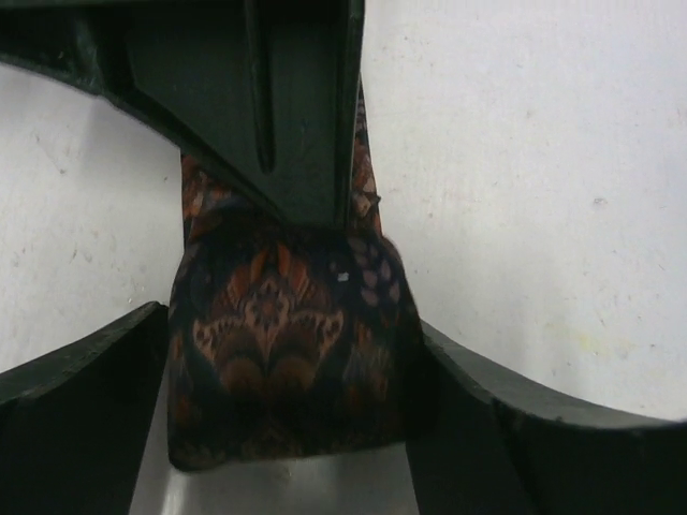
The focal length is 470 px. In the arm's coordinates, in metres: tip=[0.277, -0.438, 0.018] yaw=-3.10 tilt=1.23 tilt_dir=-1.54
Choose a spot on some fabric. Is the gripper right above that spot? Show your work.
Fabric: pixel (295, 322)
Spot straight below the gripper: (275, 316)
Gap right in the picture: about 0.005 m
Gap up in the picture: about -0.012 m
Picture right, in the arm's axes = (cos(yaw), sin(yaw)) = (cos(-3.10), sin(-3.10)) = (-0.999, -0.042)
Picture up, in the arm's axes = (-sin(yaw), cos(yaw)) = (0.042, -0.999)
Move = gap right * picture right + gap up * picture up = 0.005 * (-0.999, -0.042) + (-0.012) * (0.042, -0.999) = (-0.005, 0.012) m
Goal = tip + move = (0.277, -0.438) + (-0.005, 0.012) = (0.272, -0.426) m
Length of the move = sqrt((-0.005)^2 + 0.012^2) = 0.013 m
Lined up (within 0.02 m)? 0.013 < 0.02, so yes
